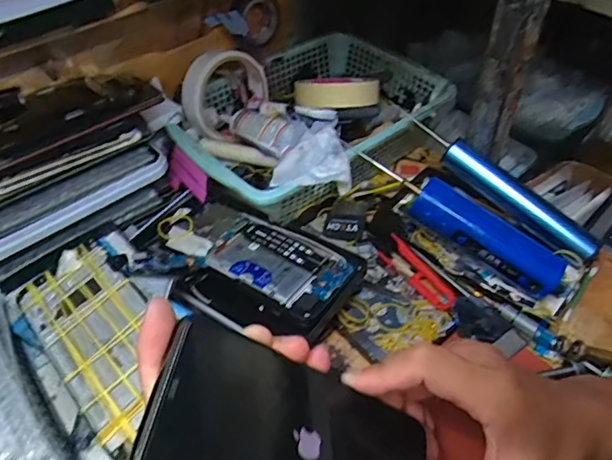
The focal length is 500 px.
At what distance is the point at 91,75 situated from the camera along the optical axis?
44.9 cm

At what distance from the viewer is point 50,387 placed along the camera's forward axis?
0.337m

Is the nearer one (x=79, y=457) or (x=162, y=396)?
(x=162, y=396)

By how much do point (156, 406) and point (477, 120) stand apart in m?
0.368

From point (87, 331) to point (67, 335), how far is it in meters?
0.014

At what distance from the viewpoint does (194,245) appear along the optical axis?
41.6 centimetres

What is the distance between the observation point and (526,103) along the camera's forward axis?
744mm

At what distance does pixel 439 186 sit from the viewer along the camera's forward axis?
41.9 cm

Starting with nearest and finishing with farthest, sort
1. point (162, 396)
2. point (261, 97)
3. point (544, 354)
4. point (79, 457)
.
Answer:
1. point (162, 396)
2. point (79, 457)
3. point (544, 354)
4. point (261, 97)

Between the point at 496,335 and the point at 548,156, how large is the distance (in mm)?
387

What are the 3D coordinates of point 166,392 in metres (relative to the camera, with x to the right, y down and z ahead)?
(-0.057, 0.067, 0.206)

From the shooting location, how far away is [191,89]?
19.03 inches

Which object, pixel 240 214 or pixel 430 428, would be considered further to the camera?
pixel 240 214

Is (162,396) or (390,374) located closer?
(162,396)

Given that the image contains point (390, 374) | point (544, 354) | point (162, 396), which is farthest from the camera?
point (544, 354)

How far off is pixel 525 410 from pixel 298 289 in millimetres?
181

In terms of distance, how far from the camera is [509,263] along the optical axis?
40.8 cm

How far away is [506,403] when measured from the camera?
0.252 metres

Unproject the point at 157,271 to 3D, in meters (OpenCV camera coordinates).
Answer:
(-0.113, 0.031, 0.381)

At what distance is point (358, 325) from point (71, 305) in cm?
21.6

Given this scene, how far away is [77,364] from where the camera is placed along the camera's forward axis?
0.324 m

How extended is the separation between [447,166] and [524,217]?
8.1cm

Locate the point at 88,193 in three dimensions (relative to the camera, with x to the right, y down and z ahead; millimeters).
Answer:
(-182, -30, 420)
